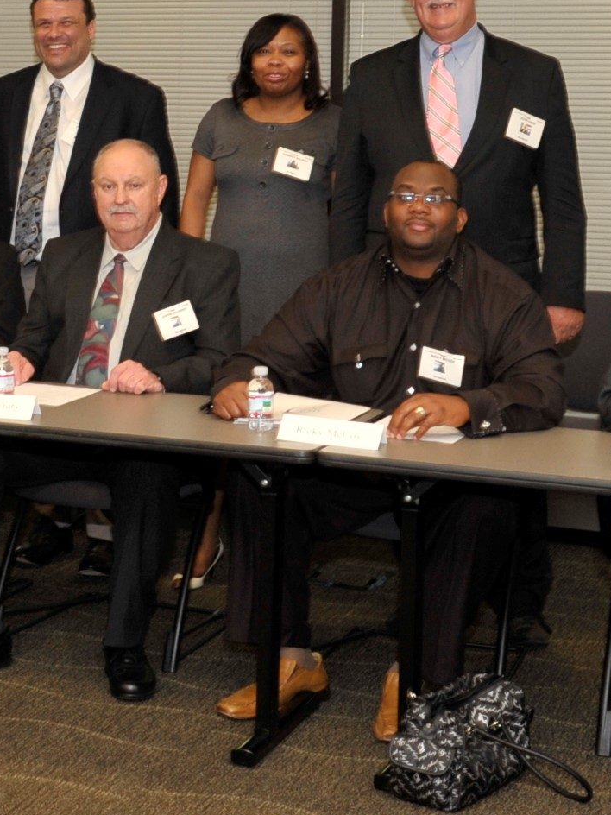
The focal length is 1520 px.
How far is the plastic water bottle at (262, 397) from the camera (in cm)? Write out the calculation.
Edge pixels: (261, 365), (260, 429)
Physical size ≈ 14.4 cm
Size in the image = √((261 − 260)² + (429 − 365)²) = 64 px
Depth = focal length × physical size ÷ size in the image = 1520 × 14.4 ÷ 64 = 342.0 cm
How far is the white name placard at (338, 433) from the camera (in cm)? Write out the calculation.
Edge pixels: (277, 428), (385, 437)
Physical size ≈ 23.4 cm
Size in the image = √((385 − 277)² + (437 − 428)²) = 108 px
Depth = focal length × physical size ÷ size in the image = 1520 × 23.4 ÷ 108 = 329.3 cm
